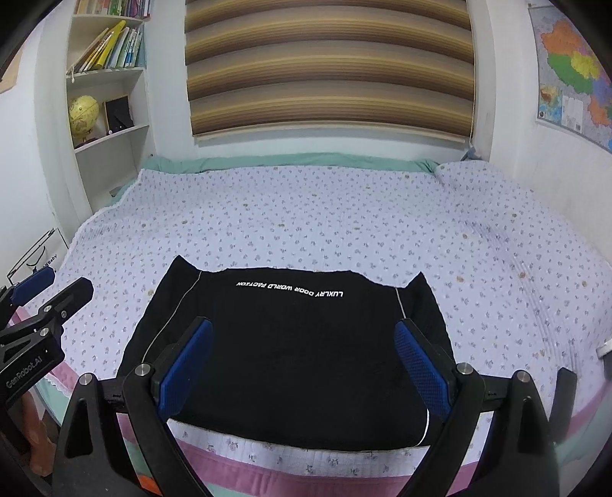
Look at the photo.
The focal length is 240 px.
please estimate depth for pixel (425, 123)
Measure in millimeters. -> ~855 mm
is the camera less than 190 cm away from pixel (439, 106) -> yes
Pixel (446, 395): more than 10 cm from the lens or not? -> no
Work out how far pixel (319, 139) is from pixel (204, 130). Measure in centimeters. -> ~59.1 cm
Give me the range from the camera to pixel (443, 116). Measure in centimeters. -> ~81.5 cm
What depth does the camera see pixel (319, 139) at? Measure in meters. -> ~0.999 m
